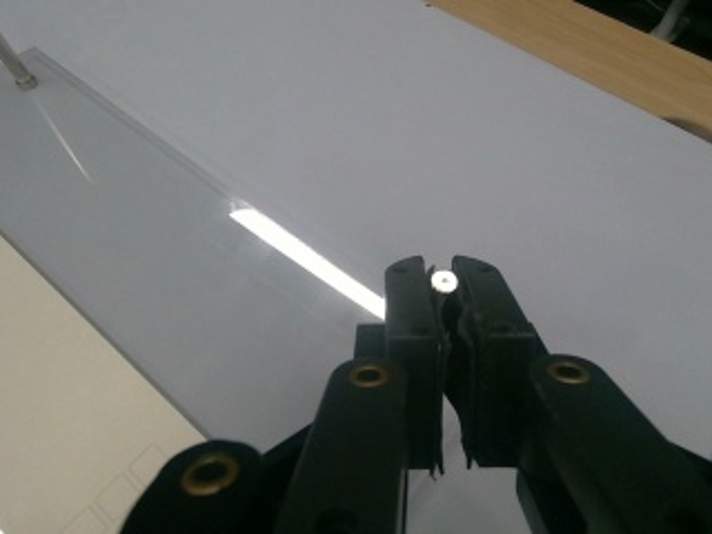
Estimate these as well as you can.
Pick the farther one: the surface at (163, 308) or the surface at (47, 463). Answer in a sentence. Between the surface at (163, 308) and the surface at (47, 463), the object deeper in the scene is the surface at (163, 308).
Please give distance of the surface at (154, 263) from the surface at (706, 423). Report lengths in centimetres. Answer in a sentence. The estimated distance from the surface at (706, 423) to the surface at (154, 263) is 19.2 cm.
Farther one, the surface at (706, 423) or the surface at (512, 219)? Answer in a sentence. From the camera's viewpoint, the farther of the surface at (706, 423) and the surface at (512, 219) is the surface at (512, 219).
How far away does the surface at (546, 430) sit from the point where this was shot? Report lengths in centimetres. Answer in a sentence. From the look of it, the surface at (546, 430) is 6.3 cm from the camera.
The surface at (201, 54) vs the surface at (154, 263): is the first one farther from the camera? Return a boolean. true
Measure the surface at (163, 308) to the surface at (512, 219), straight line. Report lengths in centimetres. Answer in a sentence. The straight-line distance between the surface at (163, 308) and the surface at (512, 219) is 13.2 cm.
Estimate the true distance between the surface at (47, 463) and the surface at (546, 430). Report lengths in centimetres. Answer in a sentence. The direct distance between the surface at (47, 463) and the surface at (546, 430) works out to 14.0 cm.
